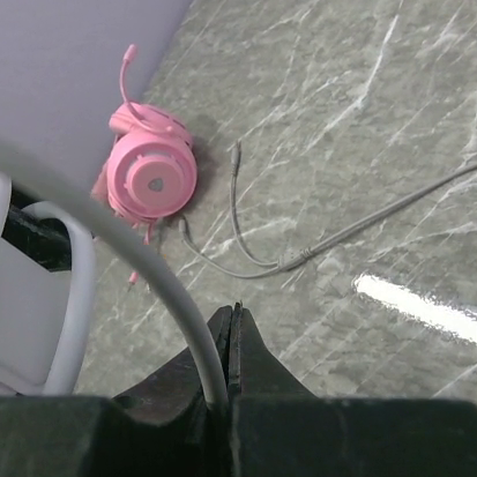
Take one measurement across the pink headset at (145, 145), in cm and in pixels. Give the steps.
True size ≈ 8.8 cm
Opposite edges: (116, 138), (193, 156)
Size in pixels = √((193 - 116)² + (156 - 138)²) = 79 px
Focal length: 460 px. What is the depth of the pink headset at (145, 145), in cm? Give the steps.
Depth = focal length · true size / size in pixels = 460 · 8.8 / 79 = 51.2 cm
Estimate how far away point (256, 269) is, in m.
0.444
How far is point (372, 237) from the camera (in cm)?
36.8
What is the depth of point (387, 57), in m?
0.427
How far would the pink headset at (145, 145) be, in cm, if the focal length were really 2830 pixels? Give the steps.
Depth = focal length · true size / size in pixels = 2830 · 8.8 / 79 = 315.2 cm
